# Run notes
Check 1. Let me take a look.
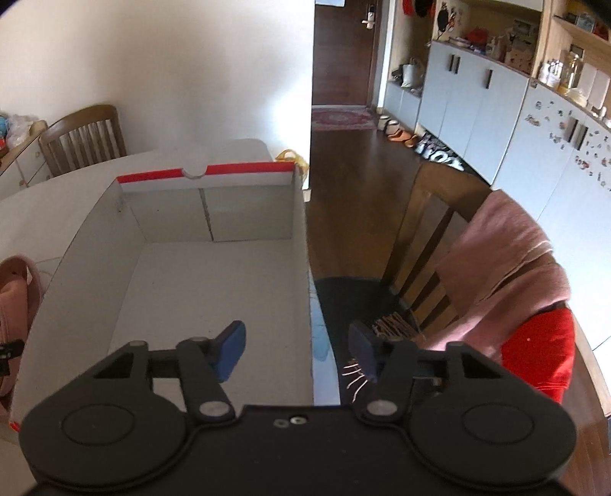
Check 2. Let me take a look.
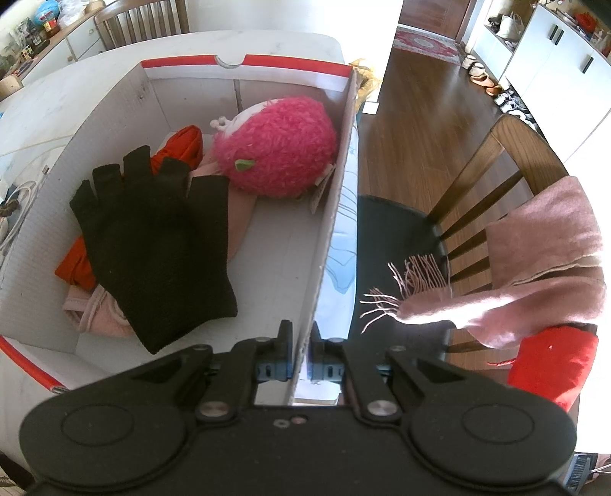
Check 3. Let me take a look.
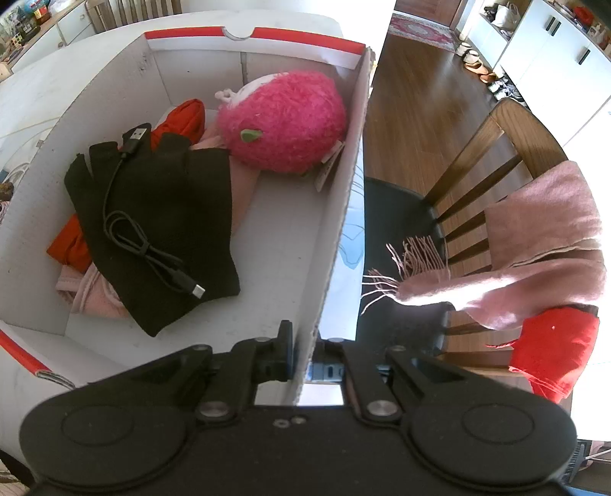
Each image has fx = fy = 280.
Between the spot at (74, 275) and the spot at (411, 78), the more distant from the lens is the spot at (411, 78).
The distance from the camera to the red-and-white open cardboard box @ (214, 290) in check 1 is 30.4 cm.
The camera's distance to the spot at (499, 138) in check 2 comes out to 37.5 cm.
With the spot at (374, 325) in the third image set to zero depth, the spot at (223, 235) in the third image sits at -32.8 cm.
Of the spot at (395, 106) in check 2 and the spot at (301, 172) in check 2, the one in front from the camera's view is the spot at (301, 172) in check 2.
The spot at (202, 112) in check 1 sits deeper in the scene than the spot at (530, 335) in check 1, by 82.0 cm.
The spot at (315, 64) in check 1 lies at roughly 233.4 cm from the camera.
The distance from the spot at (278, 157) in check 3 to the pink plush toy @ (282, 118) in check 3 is 3.0 cm.
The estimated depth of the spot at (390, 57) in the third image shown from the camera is 149.9 cm.
